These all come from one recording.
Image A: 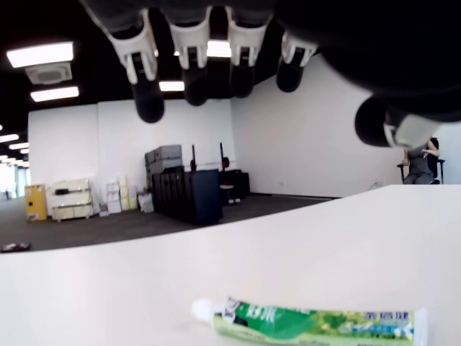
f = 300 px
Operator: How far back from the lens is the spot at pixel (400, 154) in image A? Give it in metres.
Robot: I'd say 3.70 meters.
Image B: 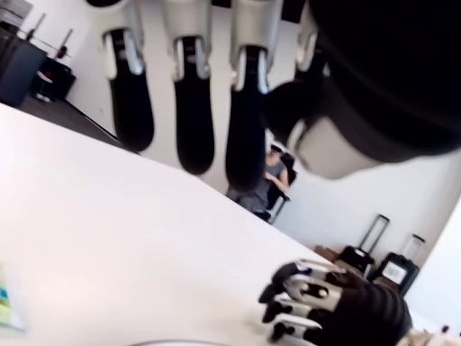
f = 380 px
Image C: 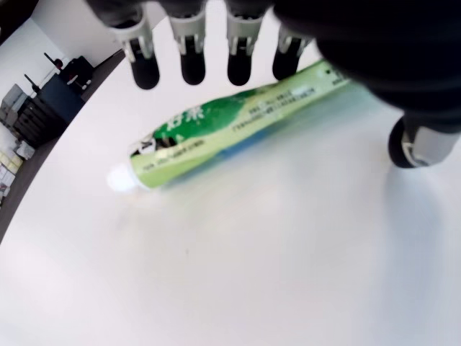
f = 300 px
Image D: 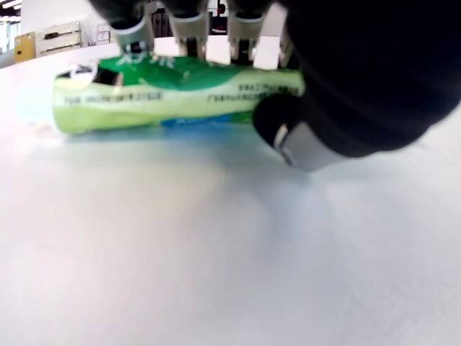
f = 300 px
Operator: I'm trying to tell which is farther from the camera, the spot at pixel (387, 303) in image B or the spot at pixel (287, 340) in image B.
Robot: The spot at pixel (287, 340) in image B is more distant.
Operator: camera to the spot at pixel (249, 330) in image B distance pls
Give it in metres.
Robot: The camera is 0.26 meters from the spot at pixel (249, 330) in image B.
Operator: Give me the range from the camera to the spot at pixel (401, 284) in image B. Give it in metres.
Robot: Around 3.37 meters.
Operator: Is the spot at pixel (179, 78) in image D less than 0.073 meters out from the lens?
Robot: no
